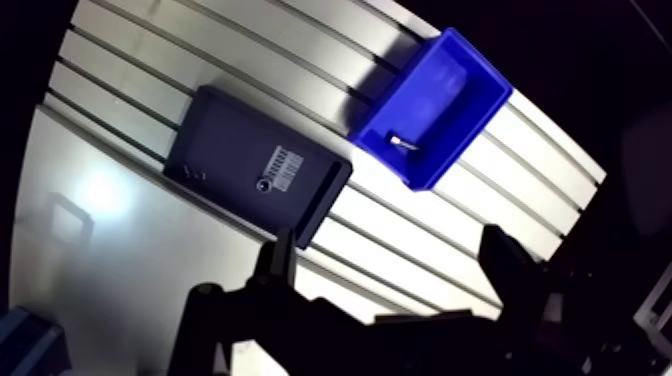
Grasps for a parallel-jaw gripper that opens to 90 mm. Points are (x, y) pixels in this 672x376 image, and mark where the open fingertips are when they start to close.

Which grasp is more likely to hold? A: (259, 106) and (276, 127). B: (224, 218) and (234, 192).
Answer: B

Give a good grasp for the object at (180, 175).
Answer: [[274, 133], [285, 114]]

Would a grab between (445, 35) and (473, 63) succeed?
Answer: No

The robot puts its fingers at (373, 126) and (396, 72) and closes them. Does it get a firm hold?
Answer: No

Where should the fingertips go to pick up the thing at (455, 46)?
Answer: [[385, 62], [422, 91]]

